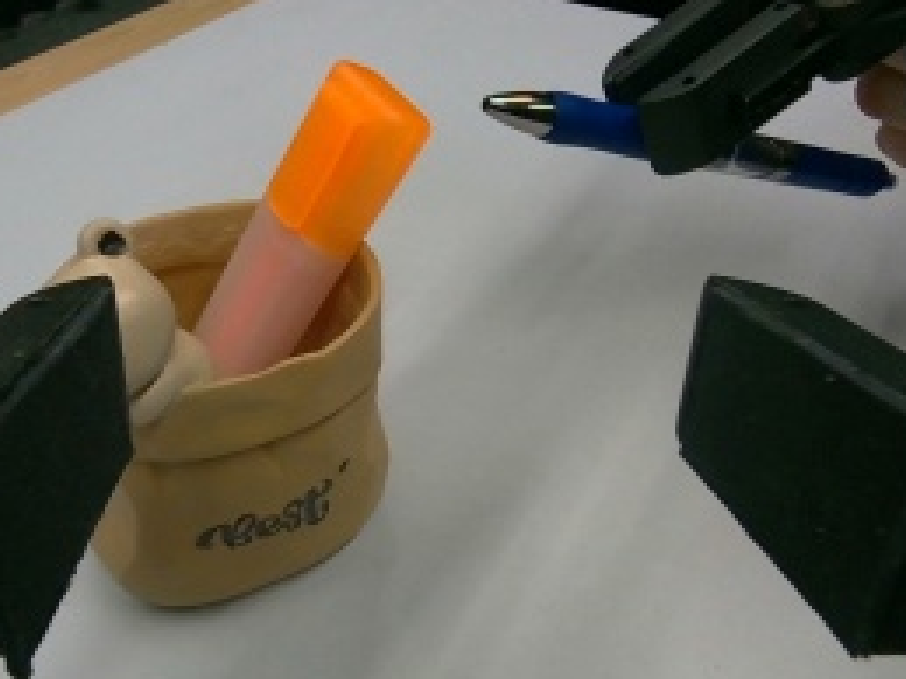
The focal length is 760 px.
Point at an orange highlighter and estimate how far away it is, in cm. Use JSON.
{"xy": [358, 141], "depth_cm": 15.8}
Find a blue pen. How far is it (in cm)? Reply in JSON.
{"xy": [568, 120], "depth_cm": 17.0}
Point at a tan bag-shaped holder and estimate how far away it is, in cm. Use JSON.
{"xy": [253, 477], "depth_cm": 16.8}
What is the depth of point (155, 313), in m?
0.14
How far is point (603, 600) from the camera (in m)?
0.20
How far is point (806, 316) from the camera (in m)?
0.09
